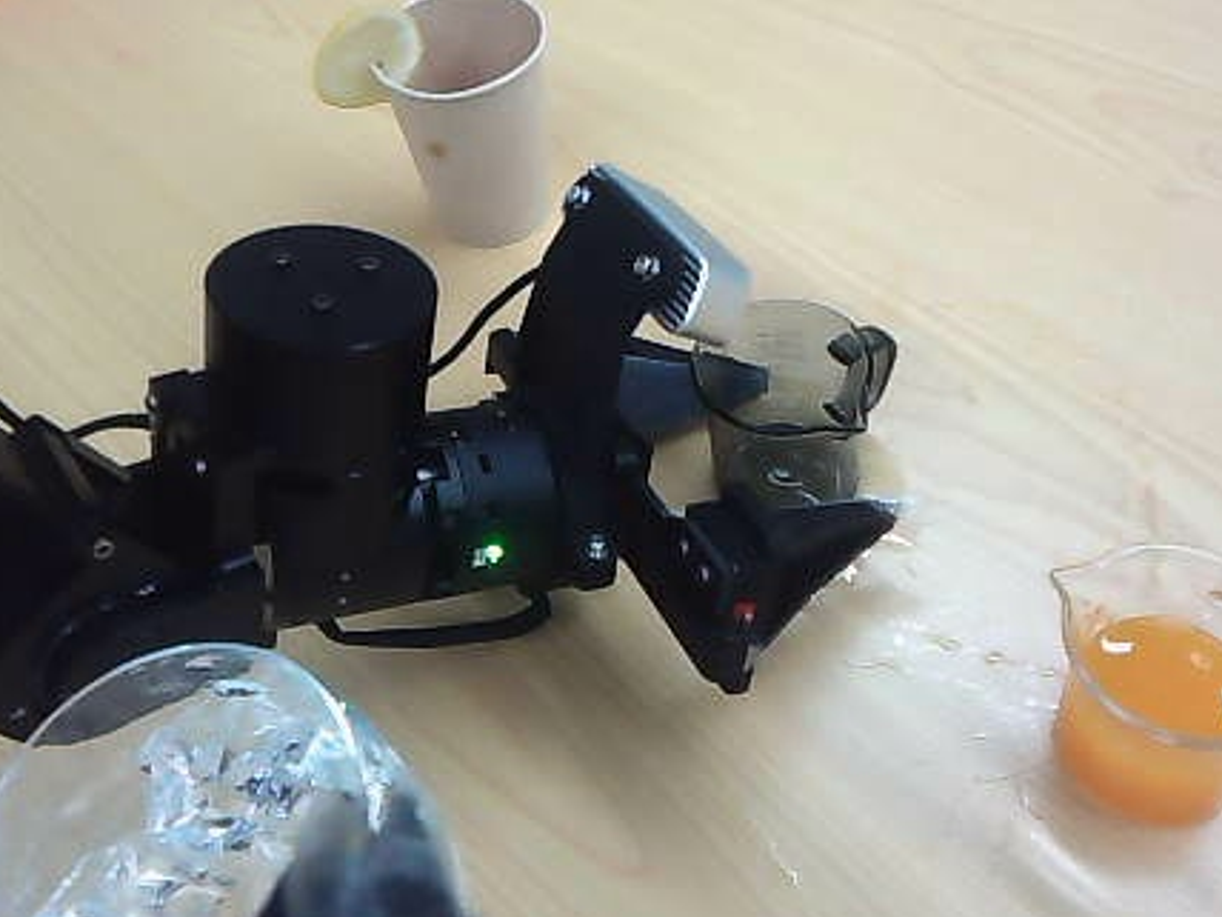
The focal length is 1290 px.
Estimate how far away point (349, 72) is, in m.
0.523
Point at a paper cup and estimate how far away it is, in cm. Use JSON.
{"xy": [469, 109], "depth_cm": 50.9}
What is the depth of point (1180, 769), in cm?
34.1
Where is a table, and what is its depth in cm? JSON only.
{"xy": [940, 629], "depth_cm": 41.7}
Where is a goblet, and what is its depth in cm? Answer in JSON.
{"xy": [144, 832], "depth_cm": 22.6}
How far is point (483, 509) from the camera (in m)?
0.374
